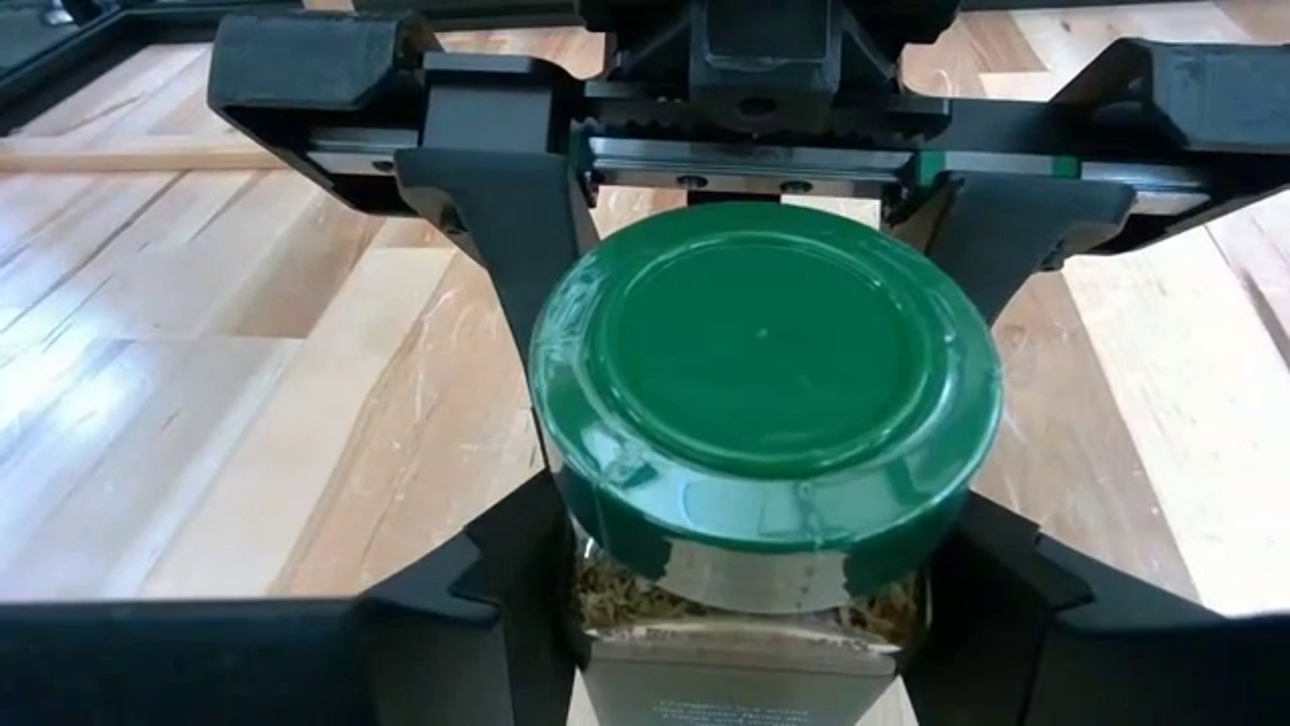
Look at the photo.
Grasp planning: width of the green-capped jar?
46 mm.
